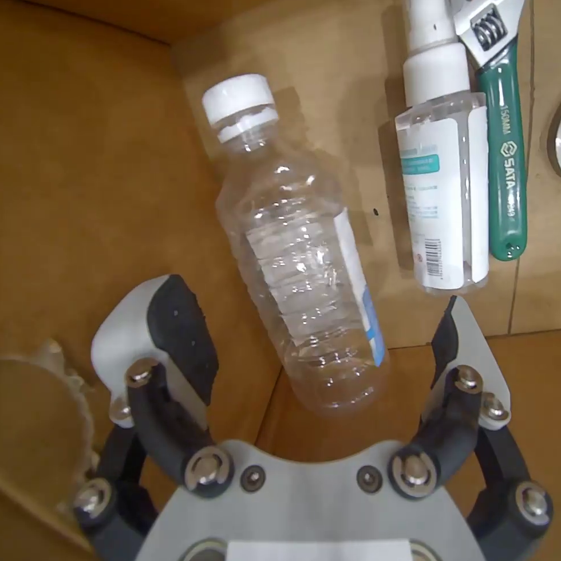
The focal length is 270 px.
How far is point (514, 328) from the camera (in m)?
0.191
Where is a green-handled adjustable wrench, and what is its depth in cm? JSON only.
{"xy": [485, 23], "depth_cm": 10.6}
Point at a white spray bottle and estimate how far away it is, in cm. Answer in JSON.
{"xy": [442, 130], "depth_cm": 11.4}
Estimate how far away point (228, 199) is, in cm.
12.6
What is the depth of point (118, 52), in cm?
11.4
